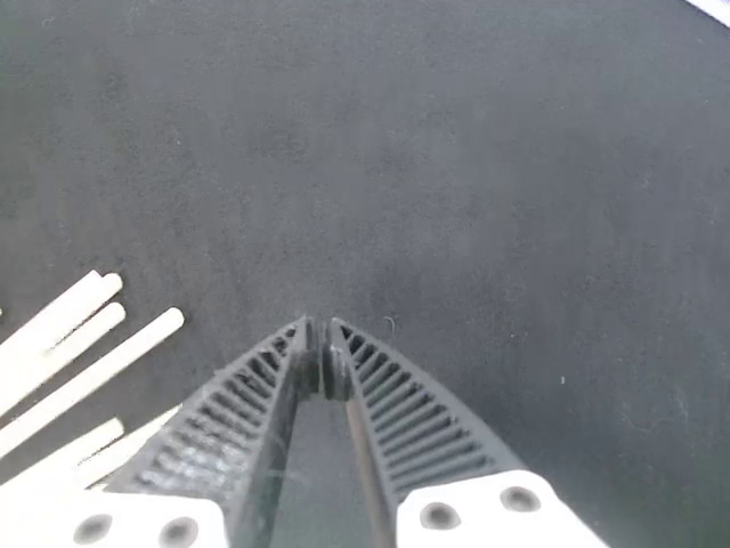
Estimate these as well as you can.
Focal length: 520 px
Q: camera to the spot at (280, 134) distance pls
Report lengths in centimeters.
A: 21.0 centimetres
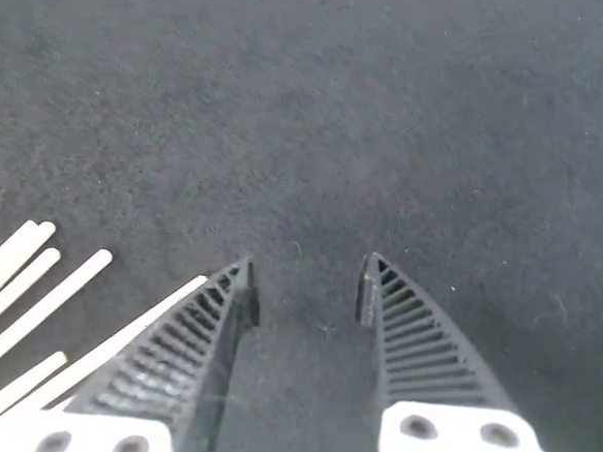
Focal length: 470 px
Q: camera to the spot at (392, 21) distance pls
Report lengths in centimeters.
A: 20.6 centimetres
